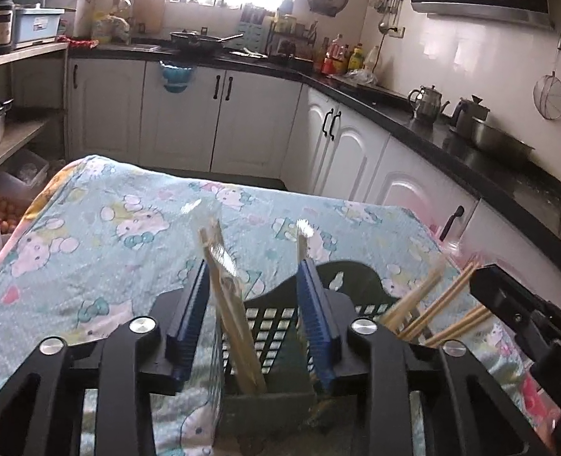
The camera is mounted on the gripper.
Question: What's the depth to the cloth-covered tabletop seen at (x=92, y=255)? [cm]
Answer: ~36.1 cm

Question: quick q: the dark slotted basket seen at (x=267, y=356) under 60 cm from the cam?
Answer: yes

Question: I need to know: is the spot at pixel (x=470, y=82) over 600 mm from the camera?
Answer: yes

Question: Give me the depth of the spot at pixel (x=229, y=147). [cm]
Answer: ~164.1 cm

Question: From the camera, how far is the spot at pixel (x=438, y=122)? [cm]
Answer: ~115.0 cm

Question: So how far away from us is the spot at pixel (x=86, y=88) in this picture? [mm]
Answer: ~1224 mm

